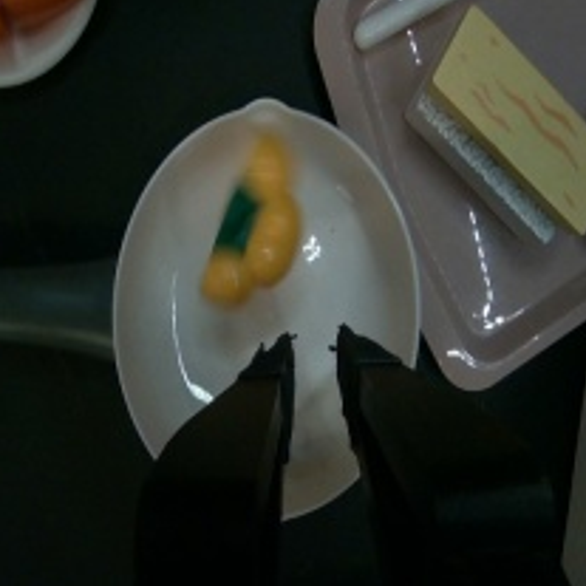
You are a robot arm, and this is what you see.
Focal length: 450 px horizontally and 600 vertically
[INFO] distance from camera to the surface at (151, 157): 0.192 m
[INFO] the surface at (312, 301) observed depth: 0.182 m
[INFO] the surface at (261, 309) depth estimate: 0.182 m
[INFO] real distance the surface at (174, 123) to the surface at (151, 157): 0.015 m
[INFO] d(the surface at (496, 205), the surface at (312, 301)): 0.083 m
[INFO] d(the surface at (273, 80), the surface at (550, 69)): 0.122 m
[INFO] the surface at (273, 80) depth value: 0.192 m
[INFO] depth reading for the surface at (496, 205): 0.185 m
